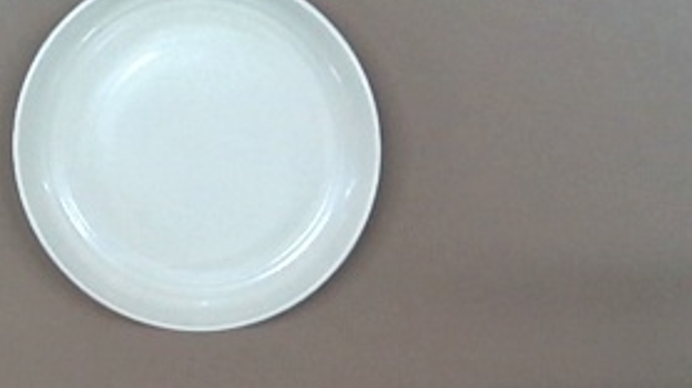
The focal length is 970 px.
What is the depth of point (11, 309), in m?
0.565
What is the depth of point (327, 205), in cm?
54.2
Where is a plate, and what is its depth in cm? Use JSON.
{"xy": [195, 113], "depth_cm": 53.6}
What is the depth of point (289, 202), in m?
0.548
